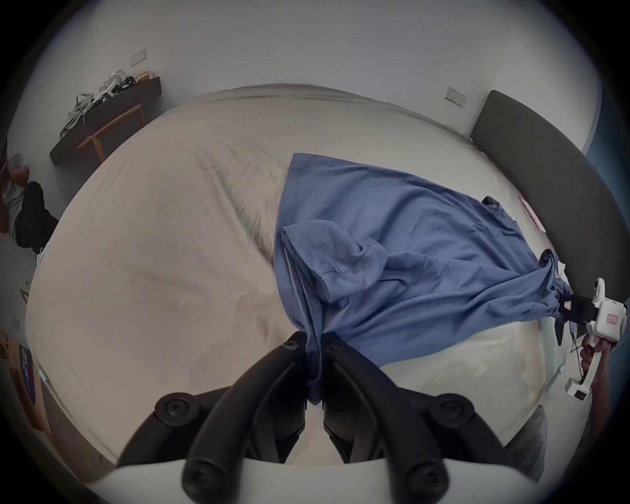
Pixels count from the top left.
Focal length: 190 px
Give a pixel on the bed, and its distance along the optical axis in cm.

170,255, 18.1 cm

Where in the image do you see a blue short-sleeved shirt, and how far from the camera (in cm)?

409,245, 22.1 cm

